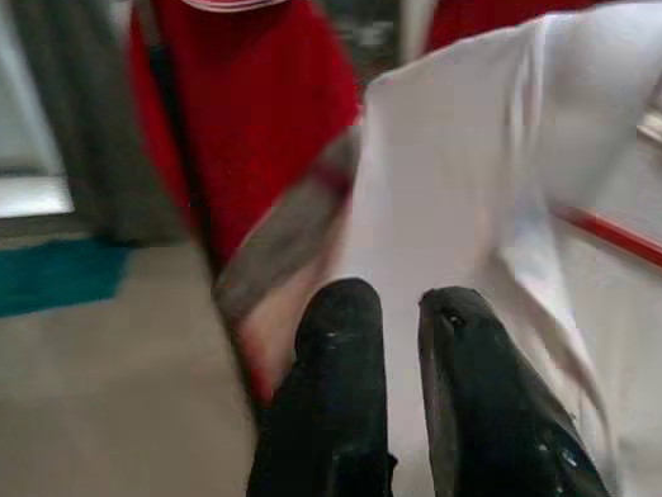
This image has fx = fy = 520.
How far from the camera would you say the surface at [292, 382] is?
73 millimeters
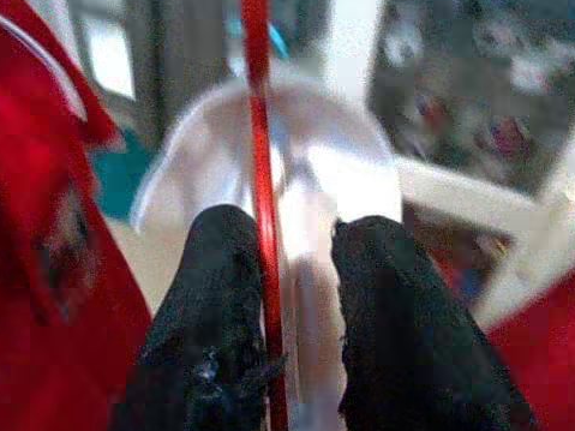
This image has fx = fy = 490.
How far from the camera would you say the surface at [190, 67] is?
1016 millimeters
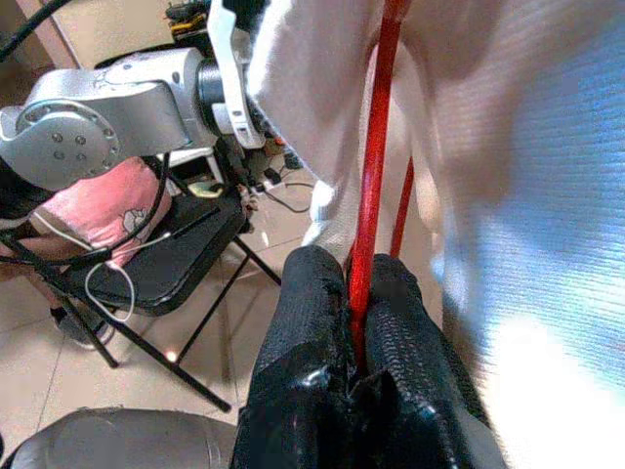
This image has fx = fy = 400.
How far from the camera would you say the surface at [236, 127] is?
259 millimeters
